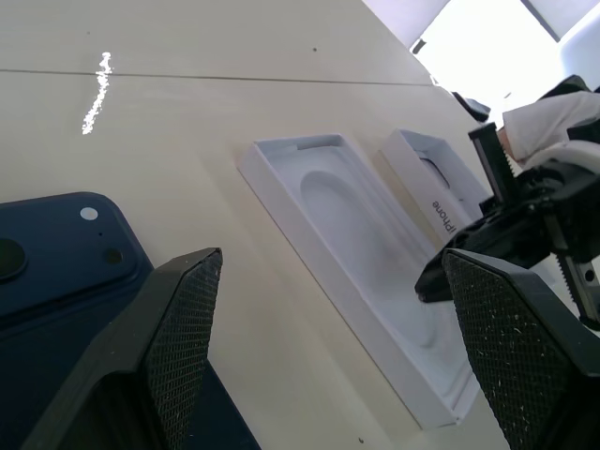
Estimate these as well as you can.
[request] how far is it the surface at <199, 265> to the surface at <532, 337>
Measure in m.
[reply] Around 0.069 m.
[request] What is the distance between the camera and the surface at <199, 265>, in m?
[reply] Around 0.086 m.
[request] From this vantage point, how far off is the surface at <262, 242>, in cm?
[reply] Around 19.3 cm.
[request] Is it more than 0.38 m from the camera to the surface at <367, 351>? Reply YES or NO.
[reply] NO.
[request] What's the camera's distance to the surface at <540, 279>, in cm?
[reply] Around 7.4 cm.
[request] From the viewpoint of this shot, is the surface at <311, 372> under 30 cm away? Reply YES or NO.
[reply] YES.
